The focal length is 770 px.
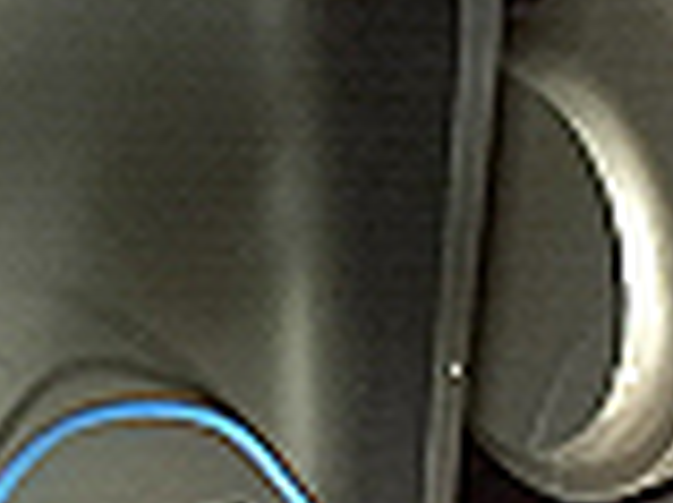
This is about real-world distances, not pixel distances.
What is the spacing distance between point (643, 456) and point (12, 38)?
168 millimetres

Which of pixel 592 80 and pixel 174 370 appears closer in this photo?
pixel 592 80

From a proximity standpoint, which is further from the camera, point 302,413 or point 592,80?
point 302,413

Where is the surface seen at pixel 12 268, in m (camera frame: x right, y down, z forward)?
(-0.076, 0.004, 0.179)

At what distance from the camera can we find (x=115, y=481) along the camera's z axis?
200 millimetres

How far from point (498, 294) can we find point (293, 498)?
0.277 feet

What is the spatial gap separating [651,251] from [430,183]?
5.4 centimetres

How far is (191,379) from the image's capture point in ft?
0.669

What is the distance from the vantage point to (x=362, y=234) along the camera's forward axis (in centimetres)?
19.9

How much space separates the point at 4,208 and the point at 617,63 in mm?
139

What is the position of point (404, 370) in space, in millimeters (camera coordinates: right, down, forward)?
(18, 32, 205)

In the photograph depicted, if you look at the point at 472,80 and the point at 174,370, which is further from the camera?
the point at 174,370

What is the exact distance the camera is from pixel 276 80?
193 millimetres

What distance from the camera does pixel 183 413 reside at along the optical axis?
0.199 meters

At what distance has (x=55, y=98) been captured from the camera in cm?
17.6

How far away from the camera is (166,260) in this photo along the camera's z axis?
0.194 meters

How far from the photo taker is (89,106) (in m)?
0.179

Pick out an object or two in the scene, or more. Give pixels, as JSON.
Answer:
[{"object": "blue cable", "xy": [132, 413]}]
